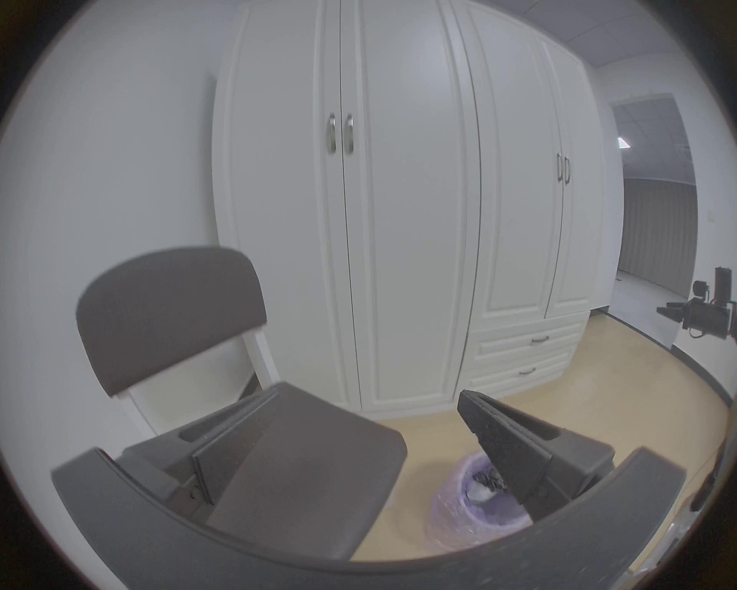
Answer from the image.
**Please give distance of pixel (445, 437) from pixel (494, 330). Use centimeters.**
About 48.6 cm apart.

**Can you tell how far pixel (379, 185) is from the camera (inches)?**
The depth is 19.2 in.

